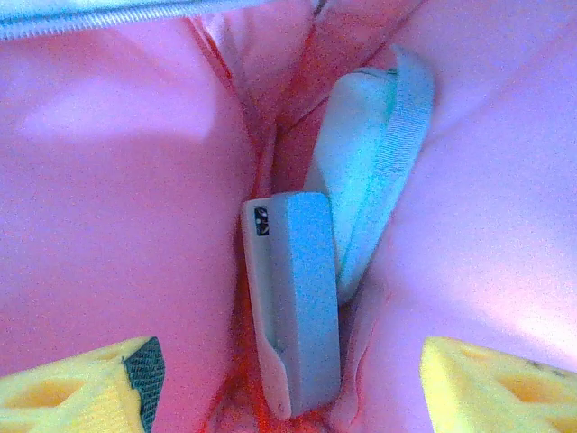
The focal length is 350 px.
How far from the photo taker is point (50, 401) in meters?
0.073

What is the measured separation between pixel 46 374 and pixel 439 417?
0.088m

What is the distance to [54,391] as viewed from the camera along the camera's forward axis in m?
0.073

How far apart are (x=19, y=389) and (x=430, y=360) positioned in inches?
3.52

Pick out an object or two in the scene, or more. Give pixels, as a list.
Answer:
- pale oblong pencil case (356, 170)
- blue-grey stapler-like wedge (297, 306)

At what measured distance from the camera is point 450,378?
0.252 feet

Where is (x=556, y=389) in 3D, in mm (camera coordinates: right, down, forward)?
(50, 33, 66)

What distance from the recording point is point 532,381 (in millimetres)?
70

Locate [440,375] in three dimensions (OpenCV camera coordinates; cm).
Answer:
(3.5, 3.7, 8.2)

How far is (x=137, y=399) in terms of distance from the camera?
0.081 meters

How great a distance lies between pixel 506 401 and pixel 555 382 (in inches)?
0.58

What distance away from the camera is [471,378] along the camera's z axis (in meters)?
0.068

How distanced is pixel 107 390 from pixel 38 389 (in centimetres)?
1.5

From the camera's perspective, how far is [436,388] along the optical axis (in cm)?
8.4

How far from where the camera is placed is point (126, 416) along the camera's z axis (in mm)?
77
